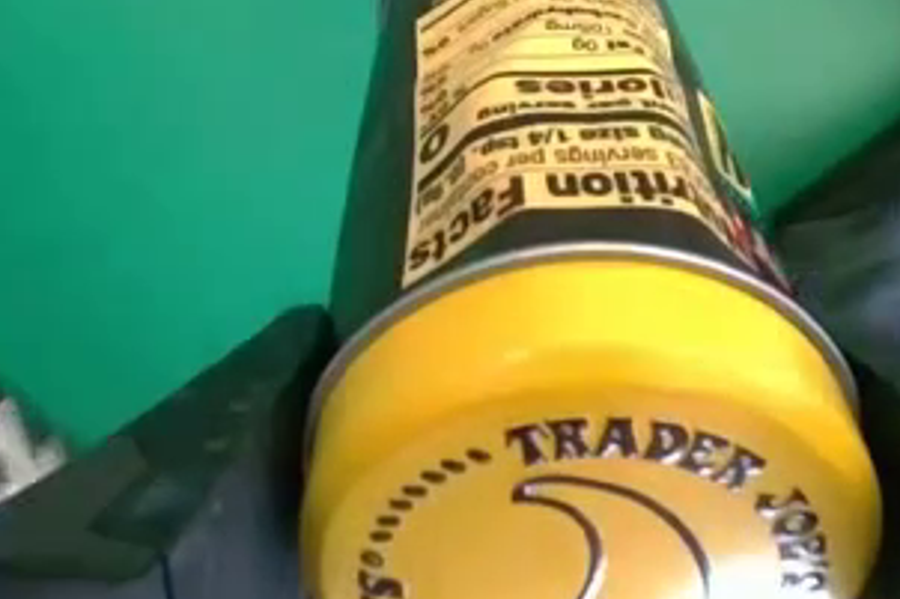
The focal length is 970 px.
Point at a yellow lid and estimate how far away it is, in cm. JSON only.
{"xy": [591, 502], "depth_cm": 7.2}
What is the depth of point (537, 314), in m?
0.069
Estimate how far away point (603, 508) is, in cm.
7.2
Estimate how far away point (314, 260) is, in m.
0.269
